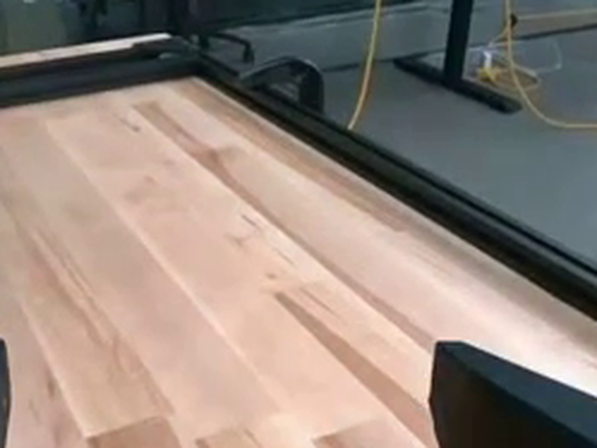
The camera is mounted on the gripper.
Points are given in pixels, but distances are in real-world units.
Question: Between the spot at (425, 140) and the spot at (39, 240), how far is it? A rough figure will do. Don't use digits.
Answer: two hundred fifty-seven centimetres

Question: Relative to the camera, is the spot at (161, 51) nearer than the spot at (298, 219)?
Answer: no

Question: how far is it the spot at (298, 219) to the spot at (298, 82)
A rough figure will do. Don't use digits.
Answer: twenty-four centimetres

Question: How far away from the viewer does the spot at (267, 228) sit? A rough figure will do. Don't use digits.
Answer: fifty-two centimetres

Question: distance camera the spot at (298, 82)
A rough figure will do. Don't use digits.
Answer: seventy-four centimetres

